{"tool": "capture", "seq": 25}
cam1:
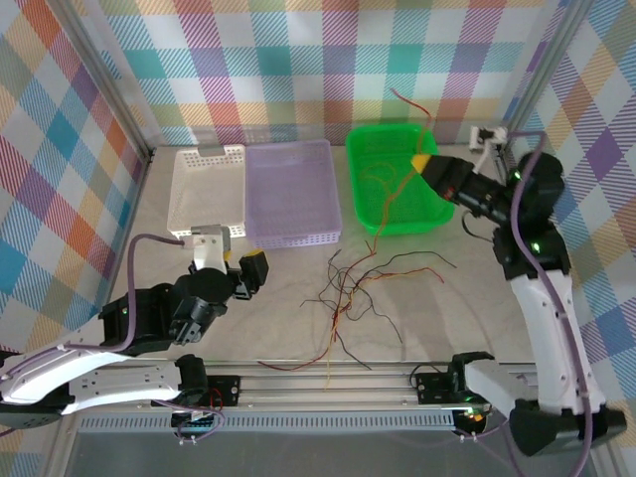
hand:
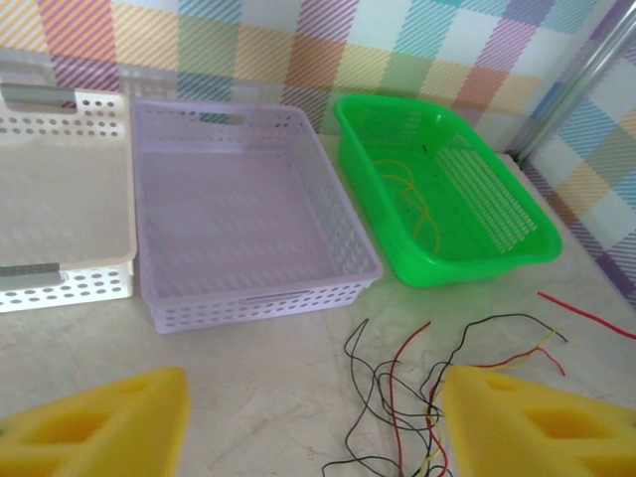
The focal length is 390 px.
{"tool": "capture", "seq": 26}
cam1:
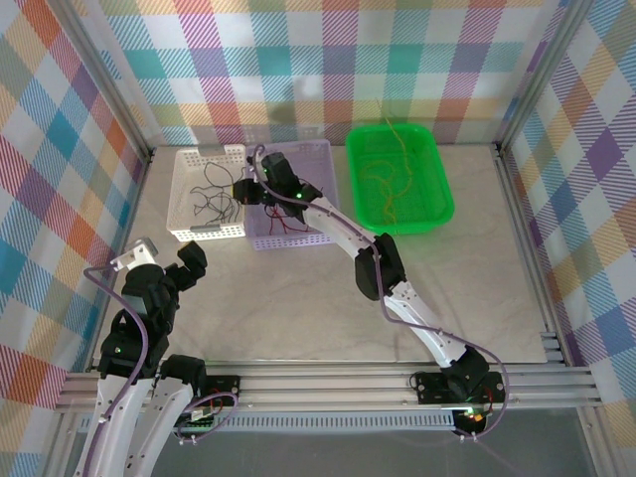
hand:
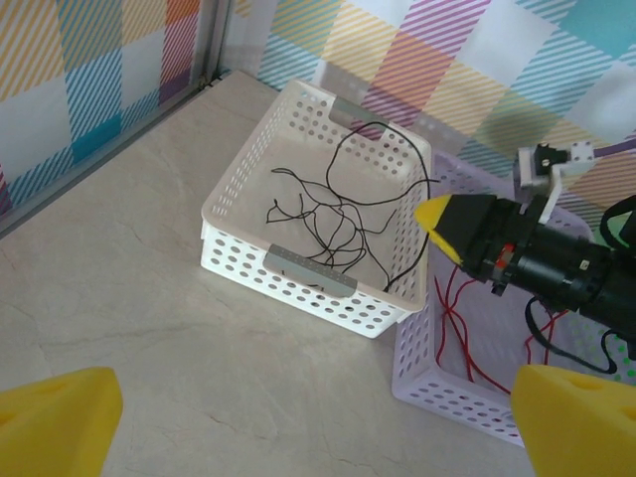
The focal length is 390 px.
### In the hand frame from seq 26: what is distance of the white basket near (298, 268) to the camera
12.6 inches

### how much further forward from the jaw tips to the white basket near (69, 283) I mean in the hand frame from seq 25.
9.8 inches

